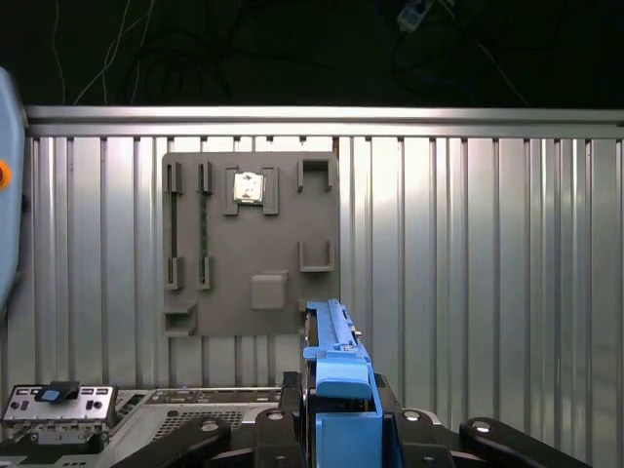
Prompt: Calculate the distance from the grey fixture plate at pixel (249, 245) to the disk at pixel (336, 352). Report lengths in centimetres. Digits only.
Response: 32.6

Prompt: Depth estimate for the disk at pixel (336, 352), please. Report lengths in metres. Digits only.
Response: 0.139

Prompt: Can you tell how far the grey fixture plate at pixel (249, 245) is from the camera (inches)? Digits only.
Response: 17.8

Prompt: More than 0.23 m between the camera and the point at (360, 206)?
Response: Yep.

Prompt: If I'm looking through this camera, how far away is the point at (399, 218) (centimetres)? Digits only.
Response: 46.6

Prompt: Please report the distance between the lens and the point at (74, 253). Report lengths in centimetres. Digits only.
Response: 45.4

